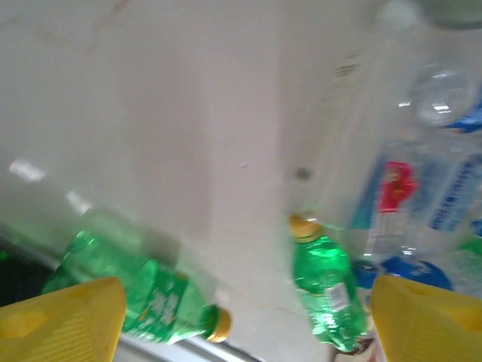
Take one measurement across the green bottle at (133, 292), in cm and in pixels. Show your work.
True size ≈ 15.6 cm
Opposite edges: (62, 258), (225, 337)
Size in pixels = √((225 − 62)² + (337 − 258)²) = 181 px
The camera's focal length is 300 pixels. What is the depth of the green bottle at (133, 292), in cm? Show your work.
Distance from the camera = focal length × true size / size in pixels = 300 × 15.6 / 181 = 25.9 cm
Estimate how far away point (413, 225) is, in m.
0.31
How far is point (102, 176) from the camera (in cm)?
24.9
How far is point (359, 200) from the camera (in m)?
0.28
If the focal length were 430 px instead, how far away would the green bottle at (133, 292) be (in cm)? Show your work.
Distance from the camera = focal length × true size / size in pixels = 430 × 15.6 / 181 = 37.1 cm
